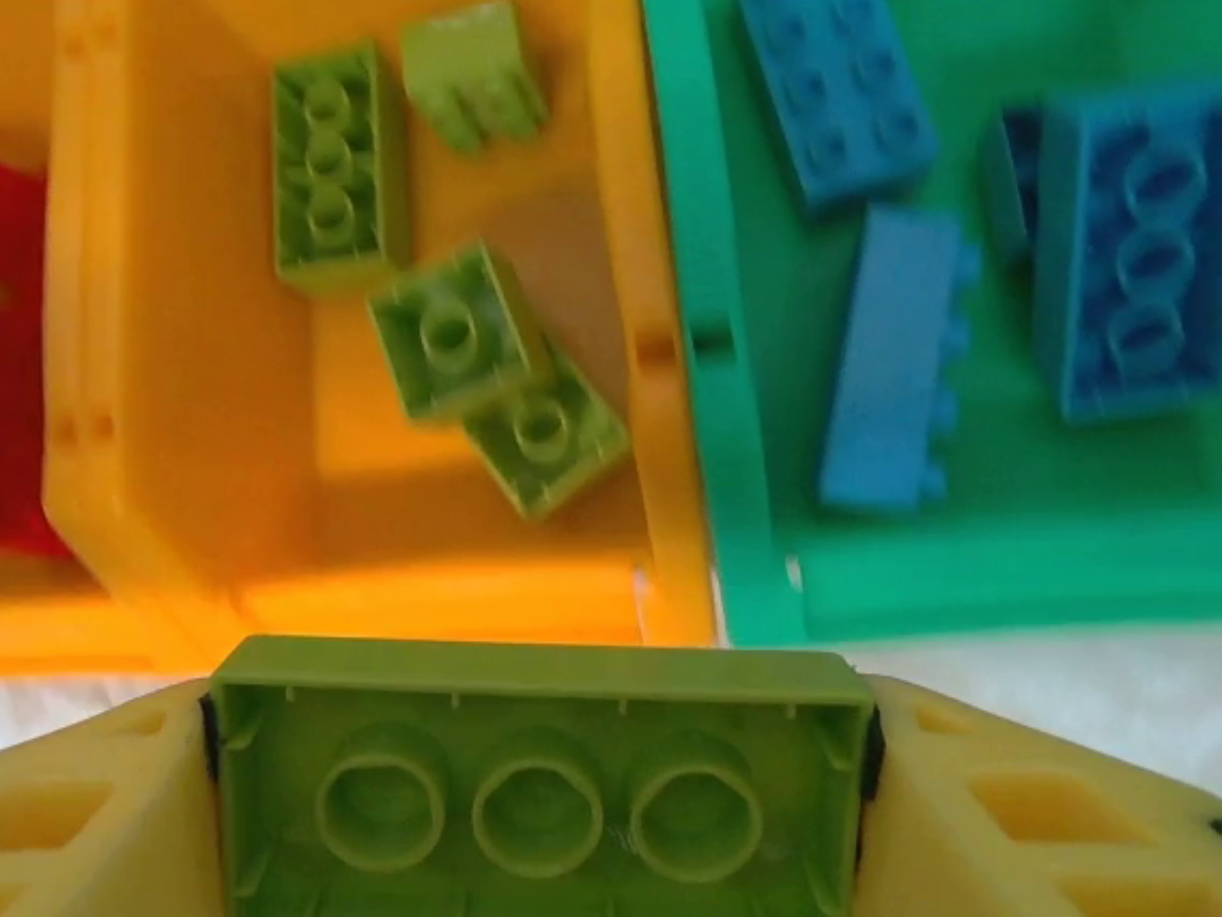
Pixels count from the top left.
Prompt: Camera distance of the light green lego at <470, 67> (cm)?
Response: 21.4 cm

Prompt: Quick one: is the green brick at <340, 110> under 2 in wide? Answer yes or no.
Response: yes

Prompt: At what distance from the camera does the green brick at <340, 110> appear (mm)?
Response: 229 mm

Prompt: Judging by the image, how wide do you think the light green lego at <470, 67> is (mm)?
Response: 32 mm

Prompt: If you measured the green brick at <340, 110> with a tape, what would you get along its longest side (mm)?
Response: 65 mm

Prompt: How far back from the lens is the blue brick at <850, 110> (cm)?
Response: 19.8 cm

